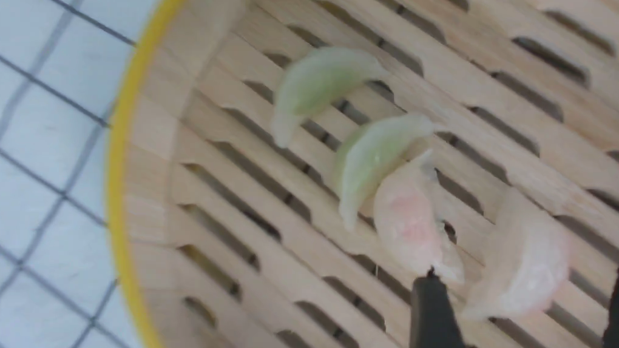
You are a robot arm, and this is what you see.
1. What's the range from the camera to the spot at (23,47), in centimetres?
around 27.2 centimetres
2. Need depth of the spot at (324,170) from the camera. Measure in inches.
around 7.7 inches
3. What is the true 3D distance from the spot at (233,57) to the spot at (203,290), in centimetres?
around 8.9 centimetres
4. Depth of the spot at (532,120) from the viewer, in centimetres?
around 18.6 centimetres
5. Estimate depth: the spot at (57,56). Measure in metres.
around 0.267 metres
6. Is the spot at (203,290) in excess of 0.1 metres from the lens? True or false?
true
